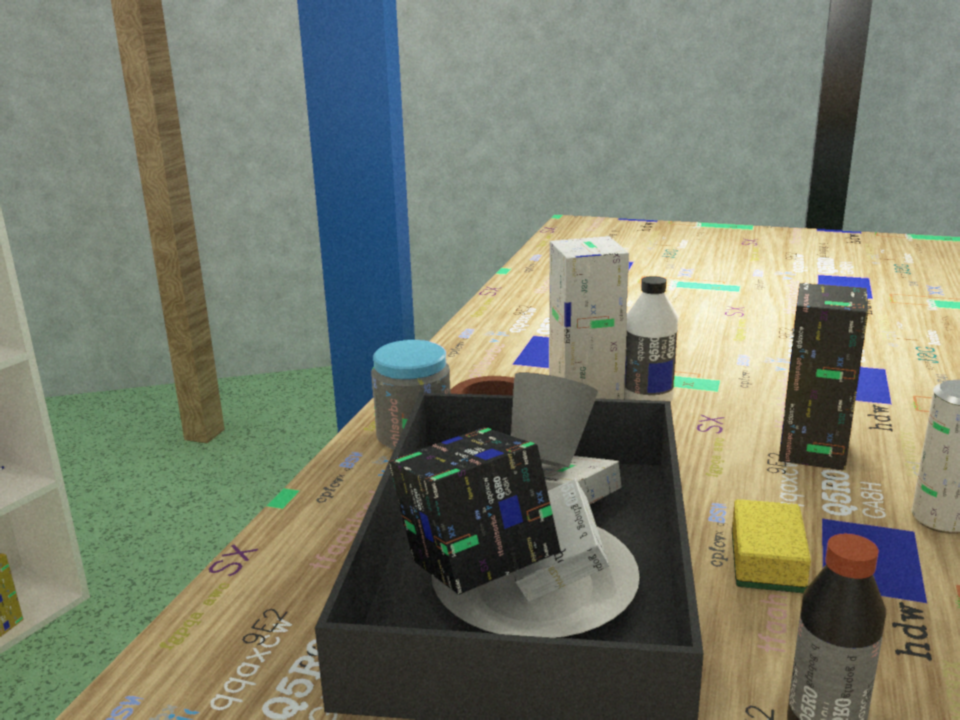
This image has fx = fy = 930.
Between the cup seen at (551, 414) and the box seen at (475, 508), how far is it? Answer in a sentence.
distance from the box seen at (475, 508) to the cup seen at (551, 414) is roughly 185 mm
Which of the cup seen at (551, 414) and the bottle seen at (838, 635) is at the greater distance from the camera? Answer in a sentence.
Comparing how far the cup seen at (551, 414) and the bottle seen at (838, 635) are from the camera, the farther is the cup.
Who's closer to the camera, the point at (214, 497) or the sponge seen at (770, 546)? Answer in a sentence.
Of the point at (214, 497) and the sponge seen at (770, 546), the shallower in depth is the sponge seen at (770, 546).
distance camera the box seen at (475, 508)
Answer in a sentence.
In camera coordinates, the box seen at (475, 508) has a depth of 693 mm.
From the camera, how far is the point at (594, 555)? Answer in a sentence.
Judging by eye, the point at (594, 555) is 747 mm from the camera.
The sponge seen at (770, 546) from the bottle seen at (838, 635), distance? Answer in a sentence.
distance from the sponge seen at (770, 546) to the bottle seen at (838, 635) is roughly 195 mm
